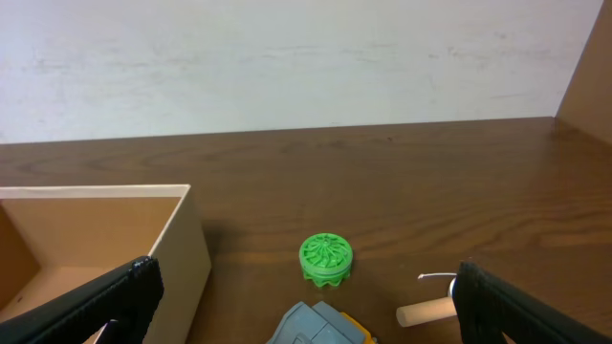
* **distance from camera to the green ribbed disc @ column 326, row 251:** 11.7 inches
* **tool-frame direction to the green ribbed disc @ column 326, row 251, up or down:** Down
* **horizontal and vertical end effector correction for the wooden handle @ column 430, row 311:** Right by 4.1 inches / down by 5.4 inches
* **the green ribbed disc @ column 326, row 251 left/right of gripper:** Right
